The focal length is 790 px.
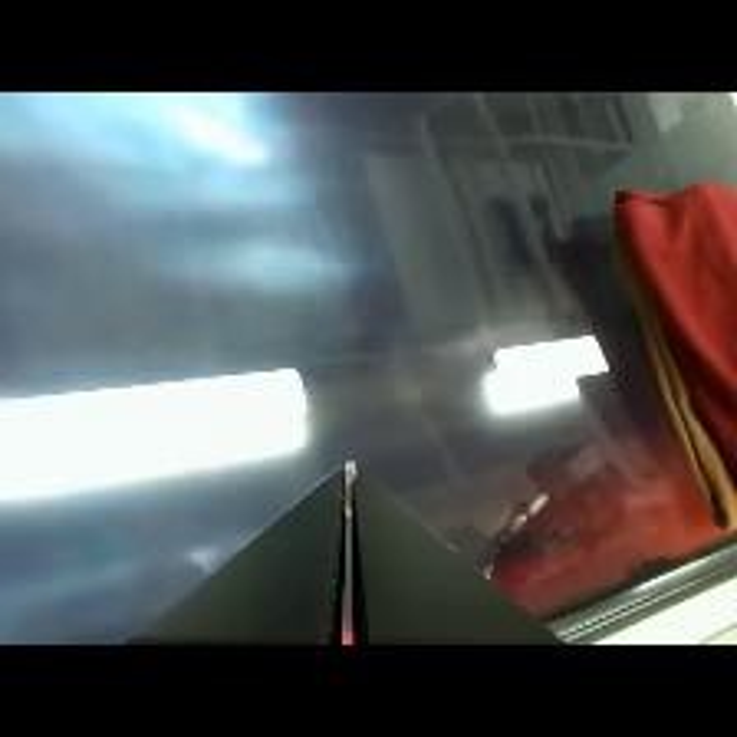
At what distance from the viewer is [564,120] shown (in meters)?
0.852

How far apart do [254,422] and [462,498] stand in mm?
188

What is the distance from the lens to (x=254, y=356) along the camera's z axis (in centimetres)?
57.9

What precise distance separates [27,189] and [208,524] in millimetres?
254

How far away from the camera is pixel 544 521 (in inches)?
26.64

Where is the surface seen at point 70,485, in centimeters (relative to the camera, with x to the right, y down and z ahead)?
(-16.9, 6.5, 49.0)

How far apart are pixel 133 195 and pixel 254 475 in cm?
21.8

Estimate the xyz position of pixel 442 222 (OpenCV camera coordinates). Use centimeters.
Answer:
(9.0, -14.4, 71.4)

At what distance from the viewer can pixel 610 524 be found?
0.716 metres

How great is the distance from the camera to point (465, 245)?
28.40 inches

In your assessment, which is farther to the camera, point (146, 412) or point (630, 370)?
point (630, 370)

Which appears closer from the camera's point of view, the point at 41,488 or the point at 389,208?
the point at 41,488

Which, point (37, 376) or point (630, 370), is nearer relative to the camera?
point (37, 376)

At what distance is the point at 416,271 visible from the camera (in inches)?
26.85

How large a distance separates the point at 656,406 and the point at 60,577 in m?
0.589

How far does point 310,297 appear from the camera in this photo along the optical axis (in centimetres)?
61.8

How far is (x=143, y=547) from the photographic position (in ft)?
1.646

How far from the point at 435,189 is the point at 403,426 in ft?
0.767

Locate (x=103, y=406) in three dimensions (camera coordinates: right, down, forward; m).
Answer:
(-0.156, 0.016, 0.514)

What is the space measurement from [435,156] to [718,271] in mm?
324

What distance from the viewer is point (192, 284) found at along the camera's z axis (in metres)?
0.569
